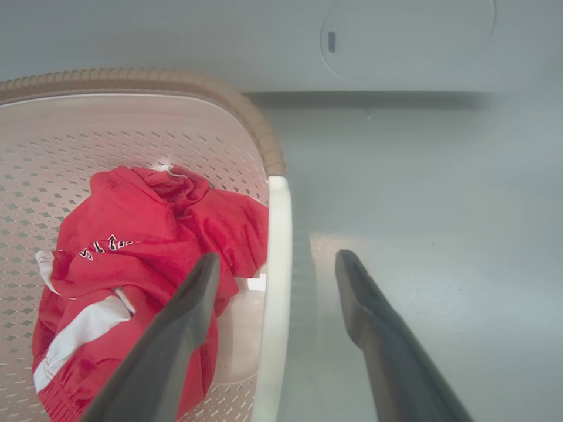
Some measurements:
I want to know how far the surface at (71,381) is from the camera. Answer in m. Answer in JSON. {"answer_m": 0.14}
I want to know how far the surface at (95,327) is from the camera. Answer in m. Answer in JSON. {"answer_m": 0.15}
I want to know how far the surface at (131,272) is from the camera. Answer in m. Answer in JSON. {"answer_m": 0.18}
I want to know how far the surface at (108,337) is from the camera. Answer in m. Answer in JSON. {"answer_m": 0.15}
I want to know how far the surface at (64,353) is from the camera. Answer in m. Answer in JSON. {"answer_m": 0.14}
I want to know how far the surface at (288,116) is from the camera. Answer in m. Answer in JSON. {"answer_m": 0.27}
